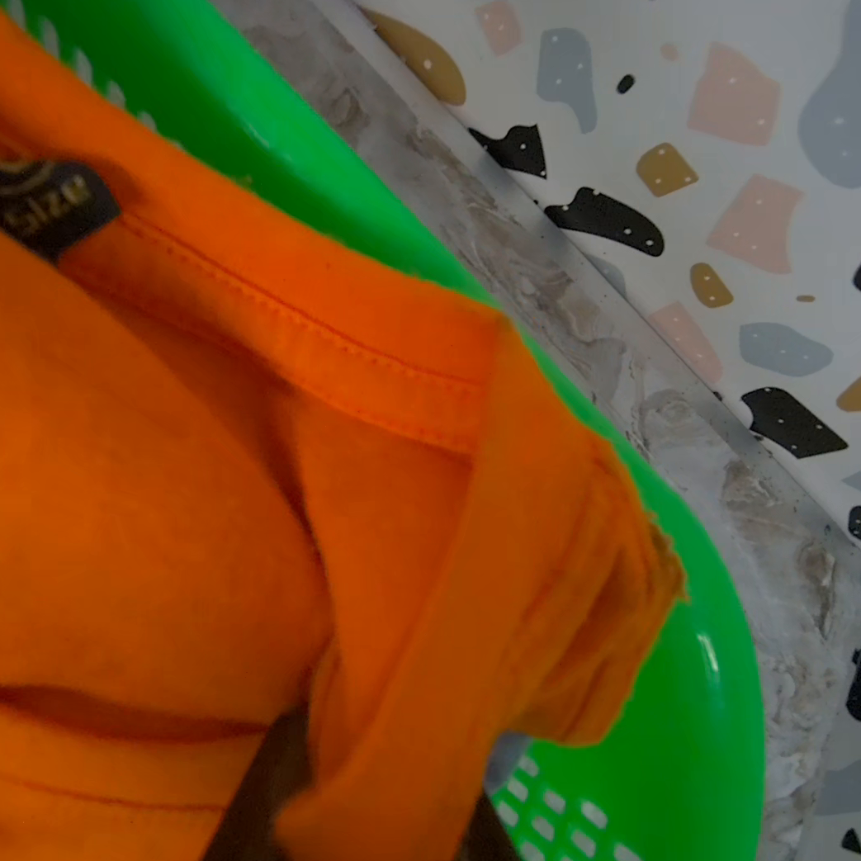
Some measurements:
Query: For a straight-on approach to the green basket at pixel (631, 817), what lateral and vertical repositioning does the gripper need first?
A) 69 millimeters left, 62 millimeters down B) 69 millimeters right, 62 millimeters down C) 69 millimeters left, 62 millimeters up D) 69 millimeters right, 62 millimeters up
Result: B
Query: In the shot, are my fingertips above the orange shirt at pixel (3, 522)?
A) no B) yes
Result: A
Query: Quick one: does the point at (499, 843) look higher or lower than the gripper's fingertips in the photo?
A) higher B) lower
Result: B
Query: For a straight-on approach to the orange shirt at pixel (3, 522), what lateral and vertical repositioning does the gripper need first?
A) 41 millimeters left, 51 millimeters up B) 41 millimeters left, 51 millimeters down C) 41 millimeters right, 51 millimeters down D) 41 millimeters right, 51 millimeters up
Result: A
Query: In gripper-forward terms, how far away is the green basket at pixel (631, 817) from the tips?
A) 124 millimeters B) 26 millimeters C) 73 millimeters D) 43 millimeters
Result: B
